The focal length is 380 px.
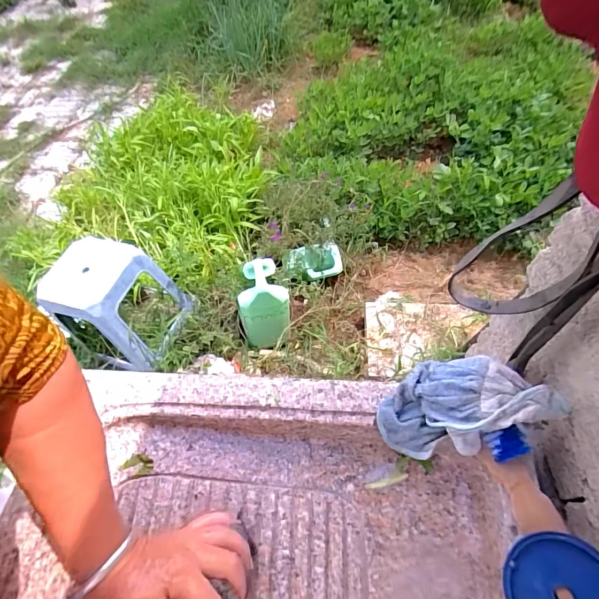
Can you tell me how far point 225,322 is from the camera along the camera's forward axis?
4.269 ft

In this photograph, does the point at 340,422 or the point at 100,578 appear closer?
the point at 100,578

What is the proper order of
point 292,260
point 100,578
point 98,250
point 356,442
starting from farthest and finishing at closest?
point 292,260 > point 98,250 > point 356,442 > point 100,578

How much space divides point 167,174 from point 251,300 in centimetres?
77.6

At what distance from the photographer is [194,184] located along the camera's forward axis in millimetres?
1525

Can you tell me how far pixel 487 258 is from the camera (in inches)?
61.75

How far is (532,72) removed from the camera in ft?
5.888

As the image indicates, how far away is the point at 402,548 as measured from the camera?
41.6cm

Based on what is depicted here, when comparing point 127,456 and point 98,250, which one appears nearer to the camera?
point 127,456

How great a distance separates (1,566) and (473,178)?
1.582m

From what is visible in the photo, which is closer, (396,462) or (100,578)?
(100,578)

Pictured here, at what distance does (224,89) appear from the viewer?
2.374m

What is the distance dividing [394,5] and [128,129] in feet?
5.476

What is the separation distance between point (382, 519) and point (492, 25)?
2.687m

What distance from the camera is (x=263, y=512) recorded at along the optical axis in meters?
0.430

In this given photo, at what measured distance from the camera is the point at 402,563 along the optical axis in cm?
40.8

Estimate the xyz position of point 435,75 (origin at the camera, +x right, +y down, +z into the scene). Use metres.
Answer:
(0.676, -1.119, 1.895)

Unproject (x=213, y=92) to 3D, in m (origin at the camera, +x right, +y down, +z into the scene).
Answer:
(-0.549, -1.318, 2.418)

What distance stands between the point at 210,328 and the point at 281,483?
91.3cm

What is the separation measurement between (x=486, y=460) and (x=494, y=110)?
68.54 inches

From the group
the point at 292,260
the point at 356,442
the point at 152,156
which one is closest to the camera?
the point at 356,442

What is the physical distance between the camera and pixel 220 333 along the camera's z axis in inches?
51.25

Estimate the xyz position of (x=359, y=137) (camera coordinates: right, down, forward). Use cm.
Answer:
(26.7, -71.7, 168.5)
